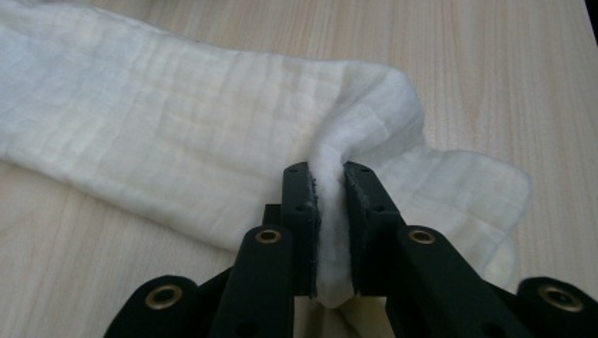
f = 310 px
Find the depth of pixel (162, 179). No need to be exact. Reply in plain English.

From the lens, pixel (162, 179) is about 9 cm away.

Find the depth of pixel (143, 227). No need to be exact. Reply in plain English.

From the lens, pixel (143, 227) is about 11 cm away.

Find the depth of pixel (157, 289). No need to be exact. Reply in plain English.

From the lens, pixel (157, 289) is about 6 cm away.

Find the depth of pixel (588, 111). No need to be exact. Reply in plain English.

From the lens, pixel (588, 111) is about 14 cm away.

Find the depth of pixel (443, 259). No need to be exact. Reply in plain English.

From the lens, pixel (443, 259) is about 6 cm away.

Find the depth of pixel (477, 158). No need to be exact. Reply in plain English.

From the lens, pixel (477, 158) is about 10 cm away.

